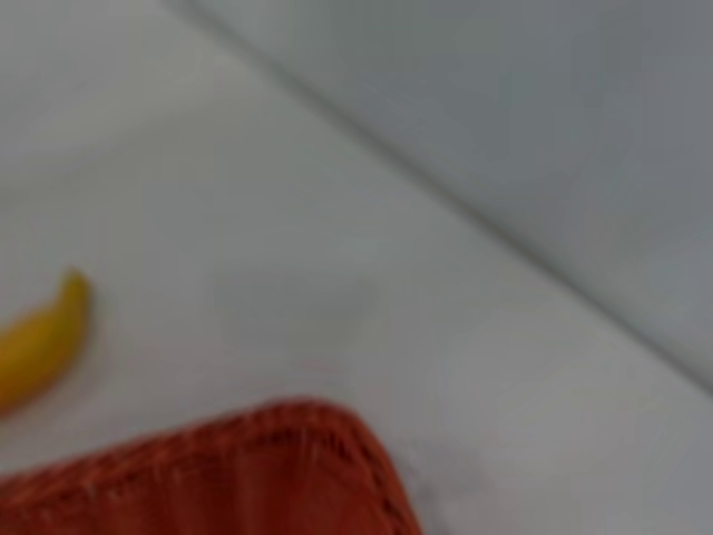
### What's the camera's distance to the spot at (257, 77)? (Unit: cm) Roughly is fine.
around 52 centimeters

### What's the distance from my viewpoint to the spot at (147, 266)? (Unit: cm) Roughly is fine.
around 42 centimeters

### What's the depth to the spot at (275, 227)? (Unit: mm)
around 442 millimeters

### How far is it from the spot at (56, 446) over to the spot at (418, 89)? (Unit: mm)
around 283 millimeters

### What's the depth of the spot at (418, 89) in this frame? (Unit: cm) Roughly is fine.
around 42 centimeters

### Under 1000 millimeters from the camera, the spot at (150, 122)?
yes

